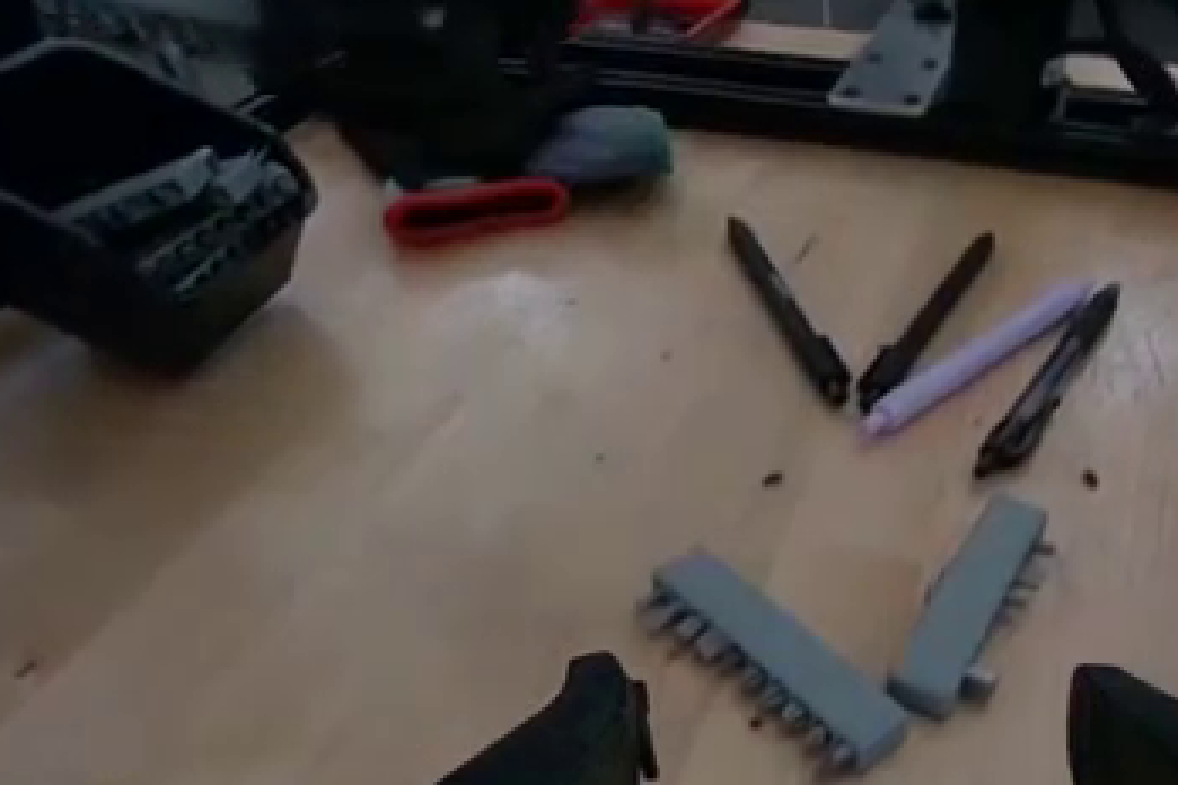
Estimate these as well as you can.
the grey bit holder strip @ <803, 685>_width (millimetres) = 22
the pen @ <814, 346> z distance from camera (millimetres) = 400
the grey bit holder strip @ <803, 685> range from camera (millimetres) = 280
